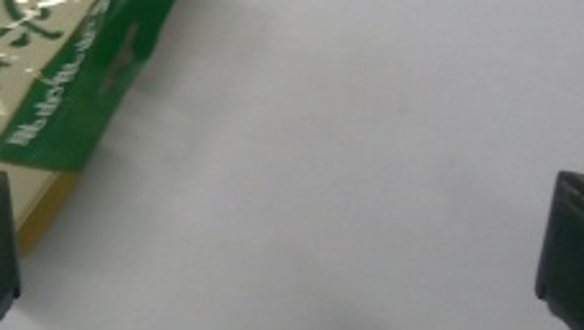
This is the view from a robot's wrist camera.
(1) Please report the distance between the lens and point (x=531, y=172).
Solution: 16.9 cm or so.
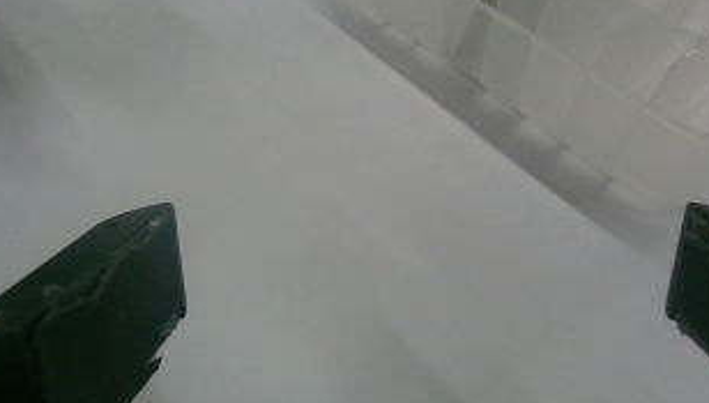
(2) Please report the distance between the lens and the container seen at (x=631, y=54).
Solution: 19.0 cm or so.
